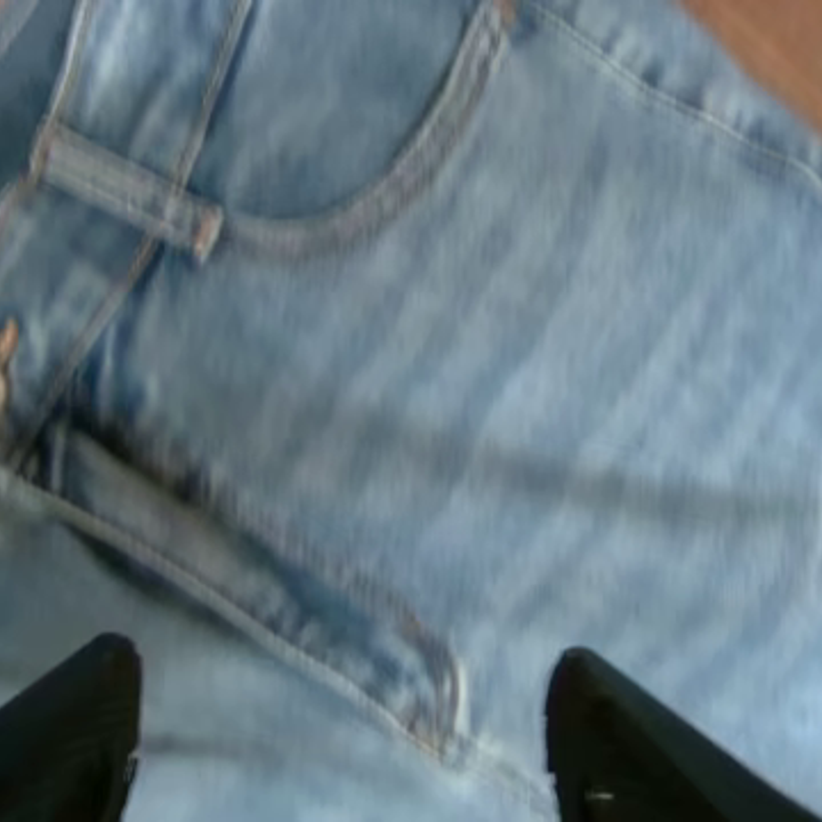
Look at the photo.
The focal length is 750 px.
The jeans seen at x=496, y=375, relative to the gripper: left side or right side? Pretty sure it's right.
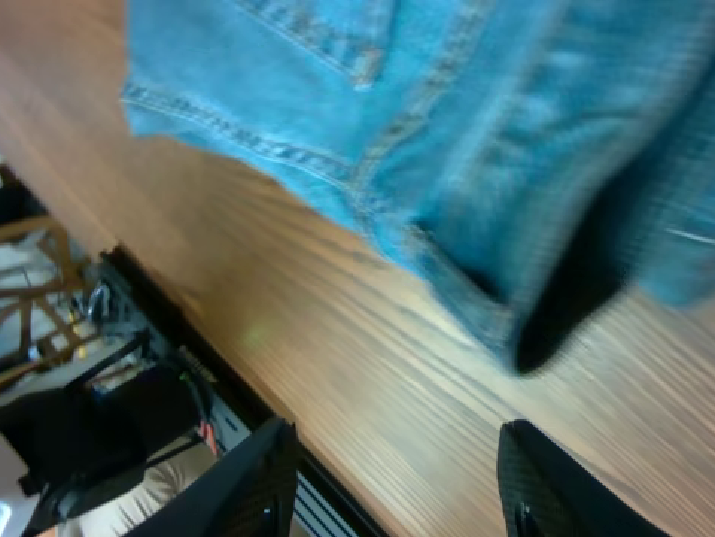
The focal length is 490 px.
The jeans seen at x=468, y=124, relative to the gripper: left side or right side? Pretty sure it's right.
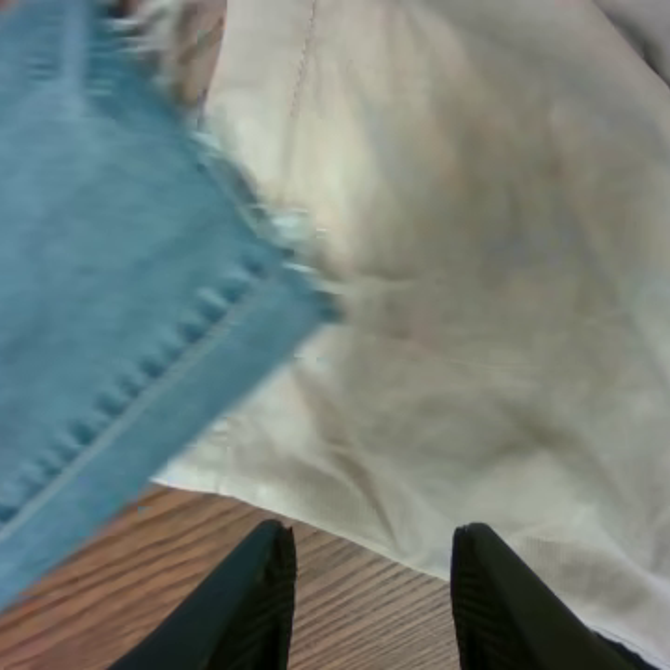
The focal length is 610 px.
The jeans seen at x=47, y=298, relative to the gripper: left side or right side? Pretty sure it's left.
